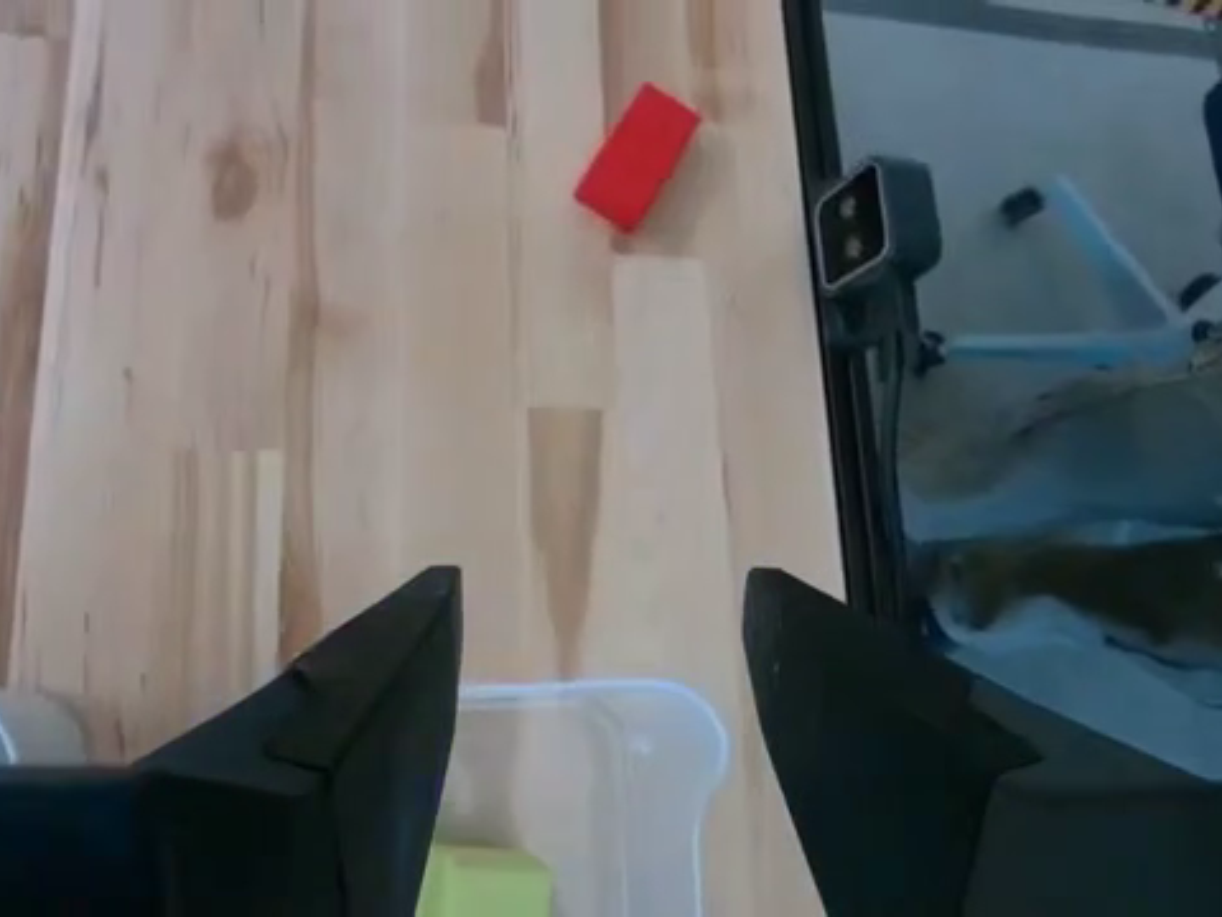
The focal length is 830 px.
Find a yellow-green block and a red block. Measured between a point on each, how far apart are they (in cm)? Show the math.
Yellow-green block: at (482, 880), depth ≈ 27.8 cm
Red block: at (635, 161), depth ≈ 35.6 cm
Offset in the image plane ≈ 27.8 cm
Depth offset = 35.6 - 27.8 = 7.8 cm
Straight-line distance = √(offset in the image plane² + depth offset²) = √(27.8² + 7.8²) = 28.9 cm
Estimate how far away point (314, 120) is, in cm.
34.5
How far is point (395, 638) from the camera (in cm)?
8.2
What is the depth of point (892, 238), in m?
0.326
